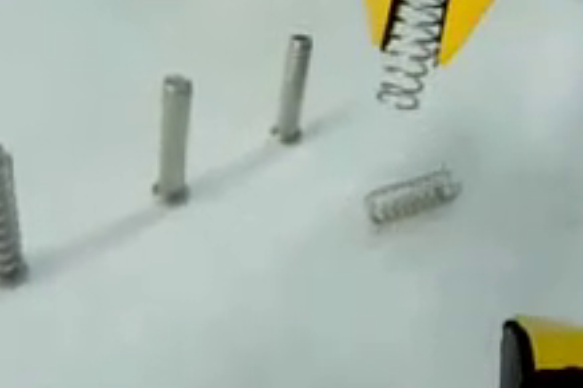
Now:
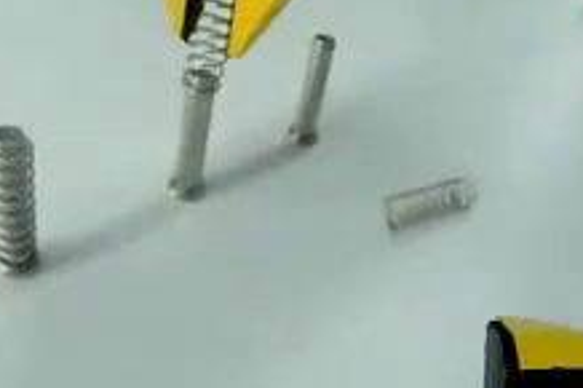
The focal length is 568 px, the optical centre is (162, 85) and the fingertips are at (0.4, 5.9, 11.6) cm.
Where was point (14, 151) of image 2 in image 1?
out of view
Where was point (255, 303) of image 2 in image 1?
[238, 304]
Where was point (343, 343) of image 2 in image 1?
[328, 340]
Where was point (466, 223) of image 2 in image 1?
[452, 215]
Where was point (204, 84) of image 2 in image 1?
[179, 89]
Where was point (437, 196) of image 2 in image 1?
[421, 189]
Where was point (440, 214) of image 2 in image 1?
[425, 207]
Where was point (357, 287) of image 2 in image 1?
[343, 286]
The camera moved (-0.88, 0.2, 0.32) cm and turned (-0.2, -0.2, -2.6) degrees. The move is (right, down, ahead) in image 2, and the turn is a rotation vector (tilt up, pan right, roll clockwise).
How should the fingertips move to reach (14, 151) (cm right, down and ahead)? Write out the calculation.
Match in image 1: out of view, so can't triangulate
Depth ≈ 17.2 cm
Right of the camera = (x - centre x) · depth / focal length = (14 - 162) · 17.2 / 568 = -4.5 cm
Down from the camera = (y - centre y) · depth / focal length = (151 - 85) · 17.2 / 568 = 2.0 cm
Offset = (right, down, depth) - fingertips = (-4.5, 2.0, 17.2) - (0.4, 5.9, 11.6) = (-4.9, -3.9, 5.6) cm
Between the fingers? no
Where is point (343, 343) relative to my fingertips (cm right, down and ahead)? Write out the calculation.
Match in image 1: (328, 340)
Lens distortion: too large to triangulate
Depth ≈ 17.8 cm
Right of the camera ≈ 6.4 cm
Down from the camera ≈ 9.1 cm
Offset = (right, down, depth) - fingertips = (6.4, 9.1, 17.8) - (0.4, 5.9, 11.6) = (6.0, 3.2, 6.2) cm
Between the fingers? no
